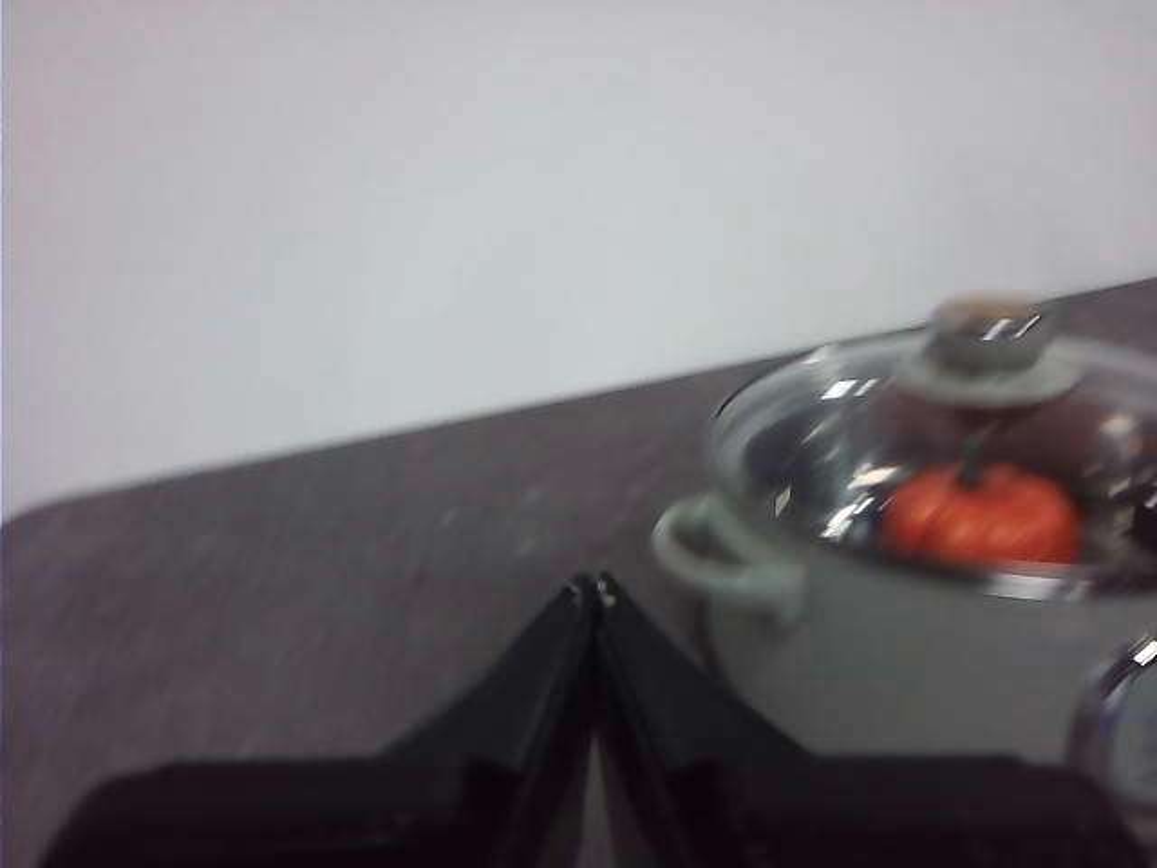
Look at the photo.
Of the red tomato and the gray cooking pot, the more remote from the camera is the red tomato.
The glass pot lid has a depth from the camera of 40.6 centimetres.
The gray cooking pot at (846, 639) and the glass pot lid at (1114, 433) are 21.1 centimetres apart.
